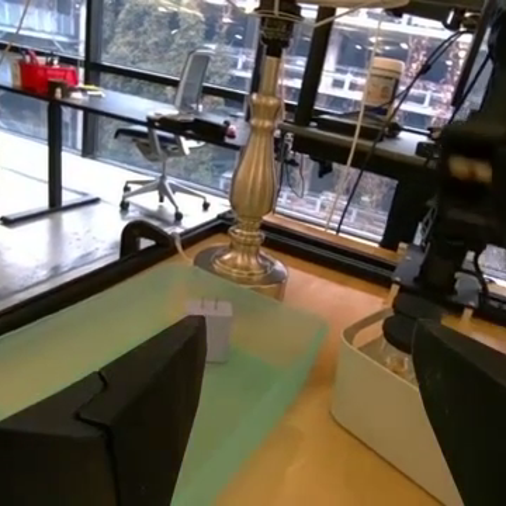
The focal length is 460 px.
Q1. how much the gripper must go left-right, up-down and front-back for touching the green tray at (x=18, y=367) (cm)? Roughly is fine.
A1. left 20, down 14 and forward 20

